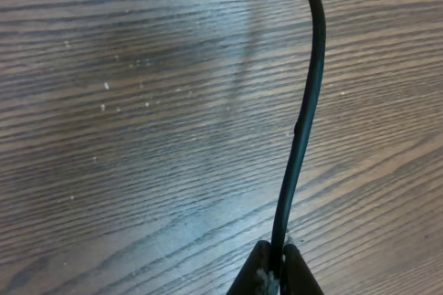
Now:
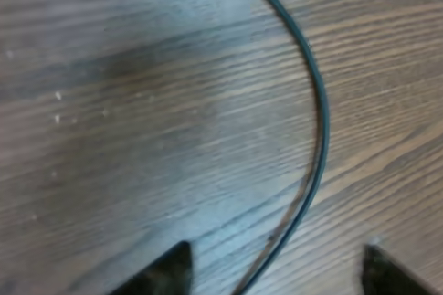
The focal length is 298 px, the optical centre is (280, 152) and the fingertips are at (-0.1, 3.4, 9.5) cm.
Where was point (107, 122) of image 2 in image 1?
[146, 113]
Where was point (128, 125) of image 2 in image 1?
[165, 117]
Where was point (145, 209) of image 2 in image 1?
[174, 196]
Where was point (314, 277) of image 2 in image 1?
[323, 269]
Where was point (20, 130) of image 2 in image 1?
[70, 115]
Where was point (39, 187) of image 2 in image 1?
[80, 170]
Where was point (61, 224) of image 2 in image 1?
[96, 205]
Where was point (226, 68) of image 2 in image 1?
[259, 70]
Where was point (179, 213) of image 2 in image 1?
[205, 202]
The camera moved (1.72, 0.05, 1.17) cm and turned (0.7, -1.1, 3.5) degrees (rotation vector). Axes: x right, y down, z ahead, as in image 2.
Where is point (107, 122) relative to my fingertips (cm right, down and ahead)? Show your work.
In image 1: (146, 113)
Lens distortion: small
Without the rotation = (146, 113) rotated by (-0.7, 1.1, -3.5) degrees = (151, 125)
Disparity in x = 151 - 107 = 44 px
Pixels from centre = 151 - 280 = -129 px
Depth = (focal length × move right - pixels from centre × move ahead) / disparity = (298 × 1.72 - (-129) × 1.17) / 44 = (512.56 - (-150.93)) / 44 = 663.49 / 44 = 15.1 cm
Right of the camera = (x - centre x) × depth / focal length = (107 - 280) × 15.1 / 298 = -8.8 cm
Down from the camera = (y - centre y) × depth / focal length = (122 - 152) × 15.1 / 298 = -1.5 cm
Offset = (right, down, depth) - fingertips = (-8.8, -1.5, 15.1) - (-0.1, 3.4, 9.5) = (-8.7, -4.9, 5.6) cm
If I closed now, would that point be between the fingertips? no
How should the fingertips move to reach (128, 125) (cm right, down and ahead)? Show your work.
In image 1: (165, 117)
Lens distortion: small
Without the rotation = (165, 117) rotated by (-0.7, 1.1, -3.5) degrees = (170, 128)
Disparity in x = 170 - 128 = 42 px
Pixels from centre = 170 - 280 = -110 px
Depth = (focal length × move right - pixels from centre × move ahead) / disparity = (298 × 1.72 - (-110) × 1.17) / 42 = (512.56 - (-128.7)) / 42 = 641.26 / 42 = 15.3 cm
Right of the camera = (x - centre x) × depth / focal length = (128 - 280) × 15.3 / 298 = -7.8 cm
Down from the camera = (y - centre y) × depth / focal length = (125 - 152) × 15.3 / 298 = -1.4 cm
Offset = (right, down, depth) - fingertips = (-7.8, -1.4, 15.3) - (-0.1, 3.4, 9.5) = (-7.7, -4.8, 5.8) cm
If I closed now, would that point be between the fingertips? no
